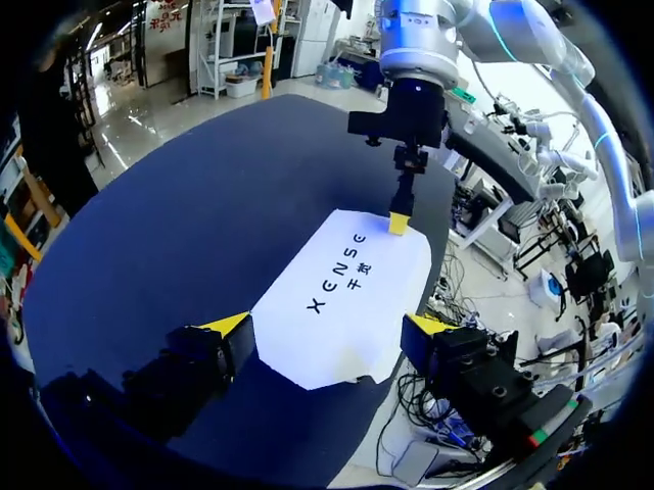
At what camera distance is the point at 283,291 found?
9.48 inches

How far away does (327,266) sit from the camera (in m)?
0.269

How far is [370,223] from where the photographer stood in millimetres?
325

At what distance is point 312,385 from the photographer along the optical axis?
0.592 feet

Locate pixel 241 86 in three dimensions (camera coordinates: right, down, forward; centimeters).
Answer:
(-115.1, -203.8, 215.6)

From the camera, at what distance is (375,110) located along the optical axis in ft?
9.261

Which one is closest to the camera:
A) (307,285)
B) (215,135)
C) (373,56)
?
(307,285)

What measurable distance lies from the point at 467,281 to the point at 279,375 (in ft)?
5.293

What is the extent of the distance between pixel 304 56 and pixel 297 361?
4320 mm

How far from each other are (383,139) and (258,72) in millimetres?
3016

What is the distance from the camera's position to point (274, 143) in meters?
0.459

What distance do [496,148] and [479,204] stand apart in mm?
655

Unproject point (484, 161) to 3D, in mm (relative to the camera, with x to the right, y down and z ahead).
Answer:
(892, -447, 938)

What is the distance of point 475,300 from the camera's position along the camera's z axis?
1294 millimetres

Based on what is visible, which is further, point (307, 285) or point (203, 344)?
point (307, 285)

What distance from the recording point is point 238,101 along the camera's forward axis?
2209 millimetres

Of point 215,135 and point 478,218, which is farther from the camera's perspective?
point 478,218

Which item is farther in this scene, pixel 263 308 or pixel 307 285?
pixel 307 285

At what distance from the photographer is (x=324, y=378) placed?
0.186m

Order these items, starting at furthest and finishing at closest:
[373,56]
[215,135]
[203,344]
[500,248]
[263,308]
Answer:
1. [373,56]
2. [500,248]
3. [215,135]
4. [263,308]
5. [203,344]

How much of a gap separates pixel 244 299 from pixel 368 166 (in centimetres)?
38.8

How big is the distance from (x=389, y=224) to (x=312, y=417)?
28.4 centimetres

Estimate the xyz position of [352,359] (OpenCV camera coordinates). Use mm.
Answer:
(24, 126, 201)
